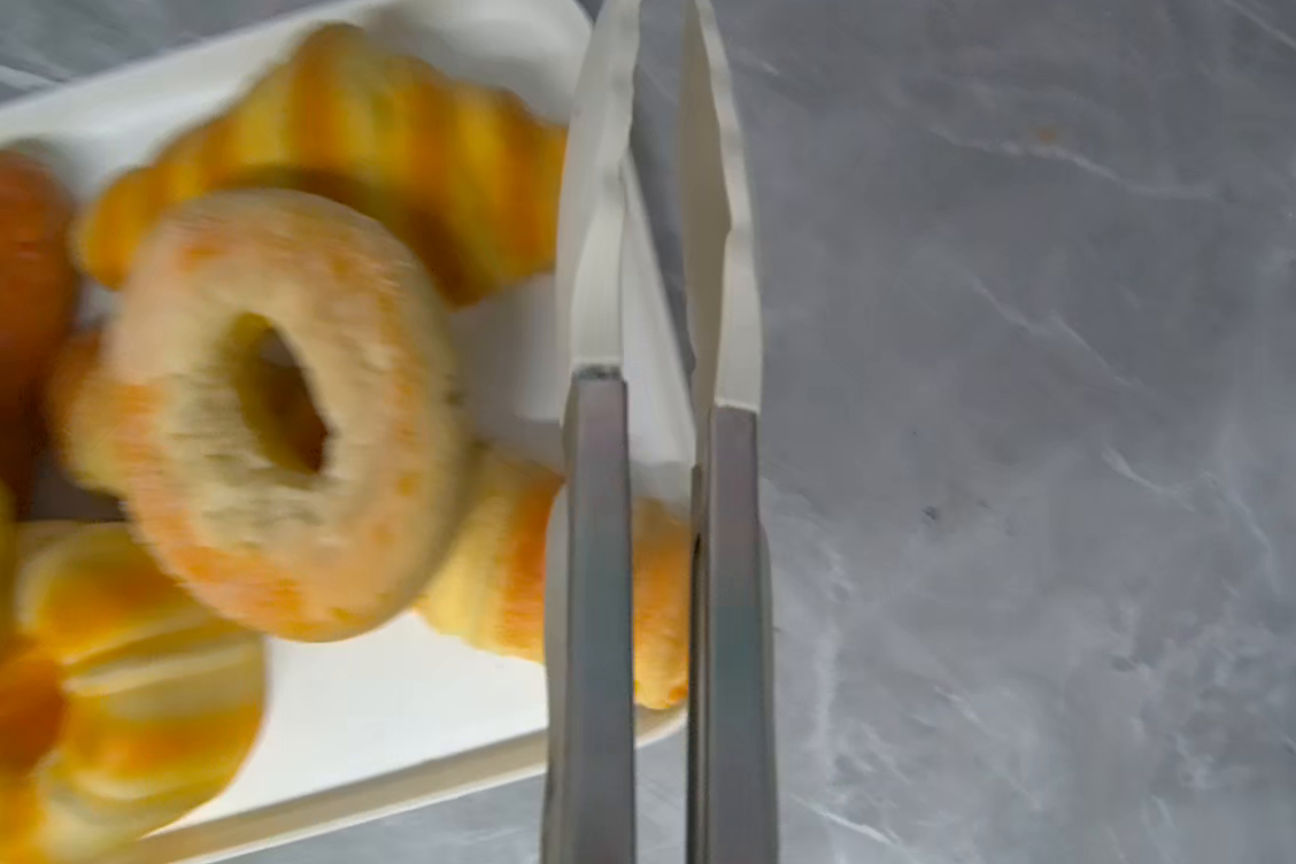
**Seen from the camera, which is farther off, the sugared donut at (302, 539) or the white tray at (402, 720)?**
The white tray, I'd say.

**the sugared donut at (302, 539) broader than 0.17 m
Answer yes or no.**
No

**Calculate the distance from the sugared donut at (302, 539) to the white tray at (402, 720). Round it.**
That's roughly 8 cm.

